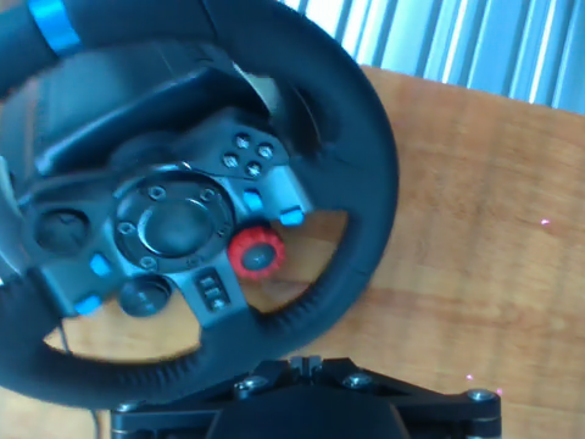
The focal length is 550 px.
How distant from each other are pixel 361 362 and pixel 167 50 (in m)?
0.293

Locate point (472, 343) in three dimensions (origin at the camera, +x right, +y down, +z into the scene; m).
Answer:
(0.154, 0.106, 0.469)

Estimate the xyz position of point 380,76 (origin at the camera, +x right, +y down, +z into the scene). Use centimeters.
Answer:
(8.0, -13.0, 49.7)

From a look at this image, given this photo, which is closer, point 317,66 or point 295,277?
point 317,66

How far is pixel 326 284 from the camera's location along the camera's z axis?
0.379 metres

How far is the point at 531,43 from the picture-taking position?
0.498 metres

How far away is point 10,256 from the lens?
0.343 meters

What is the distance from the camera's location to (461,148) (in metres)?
0.487

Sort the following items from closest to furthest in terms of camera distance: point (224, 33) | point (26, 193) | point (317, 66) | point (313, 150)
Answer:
1. point (224, 33)
2. point (317, 66)
3. point (313, 150)
4. point (26, 193)

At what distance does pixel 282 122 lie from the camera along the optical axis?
336mm

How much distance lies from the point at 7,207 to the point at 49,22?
5.76 inches

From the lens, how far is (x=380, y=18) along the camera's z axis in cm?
50.6

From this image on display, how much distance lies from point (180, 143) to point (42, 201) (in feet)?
0.254

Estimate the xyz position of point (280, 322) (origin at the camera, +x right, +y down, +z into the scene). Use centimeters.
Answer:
(-0.8, 7.1, 38.3)

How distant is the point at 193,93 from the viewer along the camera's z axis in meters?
0.351

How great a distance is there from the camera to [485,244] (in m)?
0.477

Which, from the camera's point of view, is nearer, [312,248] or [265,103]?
[265,103]

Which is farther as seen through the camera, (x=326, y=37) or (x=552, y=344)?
(x=552, y=344)

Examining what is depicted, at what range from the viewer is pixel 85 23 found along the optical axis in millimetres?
235

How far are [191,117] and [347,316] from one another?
0.223 metres

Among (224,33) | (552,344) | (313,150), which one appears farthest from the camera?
(552,344)

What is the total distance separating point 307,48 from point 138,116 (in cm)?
13.2

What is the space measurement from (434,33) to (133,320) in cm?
37.3
